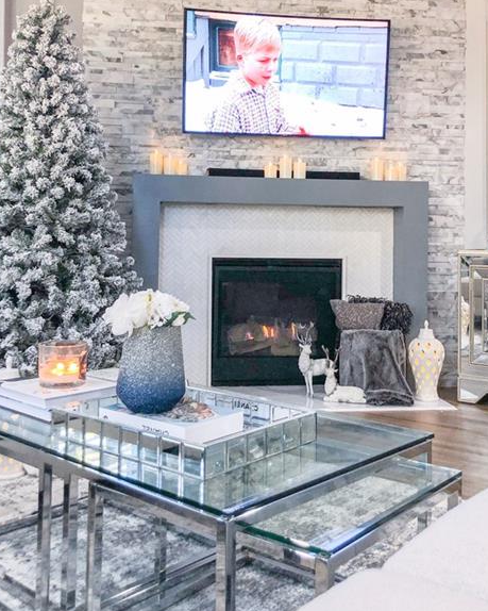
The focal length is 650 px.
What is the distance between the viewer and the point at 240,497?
4.14 feet

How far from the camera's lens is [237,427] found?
161cm

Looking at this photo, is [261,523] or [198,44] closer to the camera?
[261,523]

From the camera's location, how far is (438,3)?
430cm

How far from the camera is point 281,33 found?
410 centimetres

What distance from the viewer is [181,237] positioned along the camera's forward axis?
419 centimetres

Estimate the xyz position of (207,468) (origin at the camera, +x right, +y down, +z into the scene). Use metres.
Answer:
(-0.08, 0.35, 1.41)

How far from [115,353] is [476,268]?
2147 millimetres

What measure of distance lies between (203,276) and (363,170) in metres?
1.29

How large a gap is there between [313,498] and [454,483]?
382 mm

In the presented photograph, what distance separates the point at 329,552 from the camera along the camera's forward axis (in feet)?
3.63

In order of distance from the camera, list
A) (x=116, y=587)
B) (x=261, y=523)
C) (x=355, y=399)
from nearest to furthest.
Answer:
(x=261, y=523)
(x=116, y=587)
(x=355, y=399)

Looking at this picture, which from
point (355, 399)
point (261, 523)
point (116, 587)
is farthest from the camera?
point (355, 399)

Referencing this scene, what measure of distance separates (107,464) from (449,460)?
6.06 feet

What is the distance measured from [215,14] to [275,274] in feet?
5.53

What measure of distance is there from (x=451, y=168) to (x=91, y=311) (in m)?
2.60

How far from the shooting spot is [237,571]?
1809mm

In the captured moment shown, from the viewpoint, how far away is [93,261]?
3335mm

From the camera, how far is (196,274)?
4.22 metres

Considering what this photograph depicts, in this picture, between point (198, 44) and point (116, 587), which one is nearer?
point (116, 587)

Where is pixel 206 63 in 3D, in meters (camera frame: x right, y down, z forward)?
(-0.24, -1.54, 4.09)

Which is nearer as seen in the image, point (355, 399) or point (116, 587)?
point (116, 587)

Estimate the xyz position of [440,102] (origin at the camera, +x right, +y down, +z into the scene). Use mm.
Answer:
(1337, -1377, 4330)
